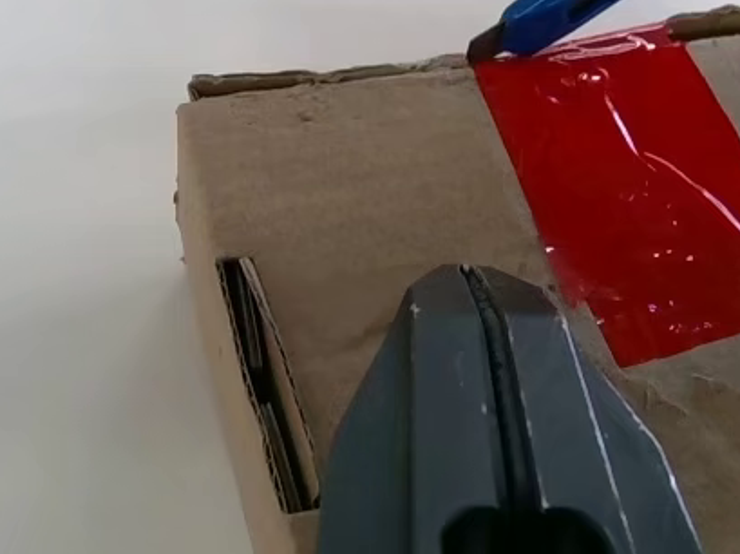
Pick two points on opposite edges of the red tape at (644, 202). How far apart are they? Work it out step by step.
Actual size ≈ 6.0 cm
Endpoints: (555, 49), (723, 337)
Apparent size = √((723 − 555)² + (337 − 49)²) = 333 px
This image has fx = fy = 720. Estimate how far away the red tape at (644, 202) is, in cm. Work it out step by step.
Distance from the camera = focal length × actual size ÷ apparent size = 720 × 6.0 ÷ 333 = 13.0 cm
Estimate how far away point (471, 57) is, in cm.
13.1
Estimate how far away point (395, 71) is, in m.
0.129
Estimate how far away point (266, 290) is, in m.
0.101
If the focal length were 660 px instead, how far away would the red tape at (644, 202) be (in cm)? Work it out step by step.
Distance from the camera = focal length × actual size ÷ apparent size = 660 × 6.0 ÷ 333 = 11.9 cm
